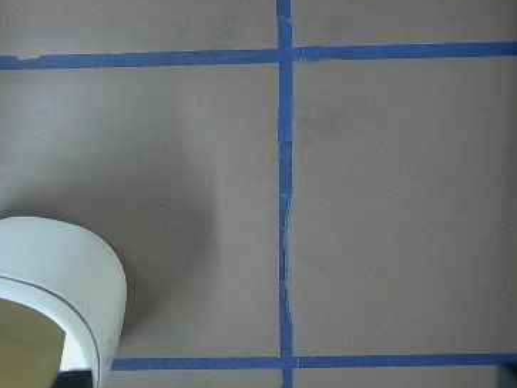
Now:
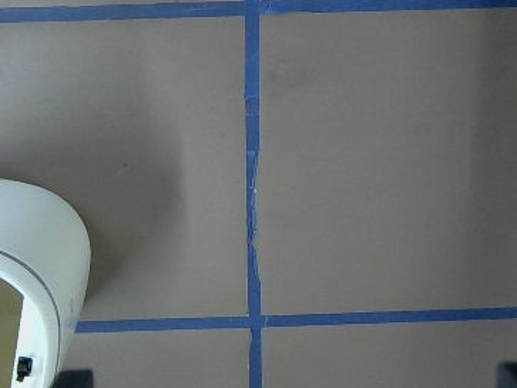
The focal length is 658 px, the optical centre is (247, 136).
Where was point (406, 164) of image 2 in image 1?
[437, 208]
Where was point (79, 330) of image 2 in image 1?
[114, 367]
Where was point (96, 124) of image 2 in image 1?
[134, 166]
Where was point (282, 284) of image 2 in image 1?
[314, 325]
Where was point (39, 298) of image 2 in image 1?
[79, 334]
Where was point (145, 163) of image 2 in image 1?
[181, 204]
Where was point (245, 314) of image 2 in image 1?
[277, 355]
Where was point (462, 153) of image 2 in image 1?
[492, 197]
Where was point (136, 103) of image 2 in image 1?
[173, 146]
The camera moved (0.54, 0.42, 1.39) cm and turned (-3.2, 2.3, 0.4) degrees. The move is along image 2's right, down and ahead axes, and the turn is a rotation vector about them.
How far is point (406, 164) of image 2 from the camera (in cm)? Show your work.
In image 1: (437, 208)
Lens distortion: small
Corrected for the turn = (437, 208) rotated by (3.2, -2.3, -0.4) degrees = (408, 169)
Shift in y = 169 − 164 = 5 px, too small to triangulate
Estimated depth ≈ 47.7 cm
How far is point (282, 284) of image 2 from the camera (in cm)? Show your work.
In image 1: (314, 325)
Lens distortion: small
Corrected for the turn = (314, 325) rotated by (3.2, -2.3, -0.4) degrees = (288, 285)
Shift in x = 288 − 282 = 6 px, too small to triangulate
Estimated depth ≈ 50.1 cm
